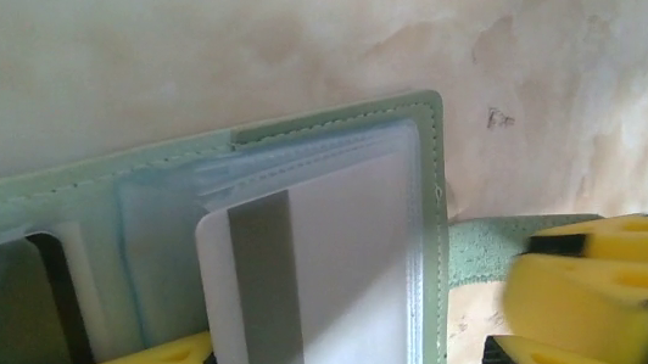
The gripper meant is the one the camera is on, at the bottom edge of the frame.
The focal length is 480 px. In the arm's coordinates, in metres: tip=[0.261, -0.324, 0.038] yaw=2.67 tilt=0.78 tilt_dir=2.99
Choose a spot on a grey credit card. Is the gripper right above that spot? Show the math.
Grey credit card: pixel (344, 286)
Where the gripper would land: (332, 338)
Offset right in the picture ≈ 0.004 m
Offset up in the picture ≈ 0.010 m
Picture right, in the arm's axes = (cos(yaw), sin(yaw)) = (cos(2.67), sin(2.67)) = (-0.891, 0.454)
Picture up, in the arm's axes = (-sin(yaw), cos(yaw)) = (-0.454, -0.891)
Move = offset right × picture right + offset up × picture up = 0.004 × (-0.891, 0.454) + 0.010 × (-0.454, -0.891) = (-0.008, -0.007) m
New position = tip + move = (0.261, -0.324) + (-0.008, -0.007) = (0.253, -0.331) m
Length of the move = √((-0.008)² + (-0.007)²) = 0.011 m
Lined up (within 0.02 m)? 0.011 < 0.02, so yes
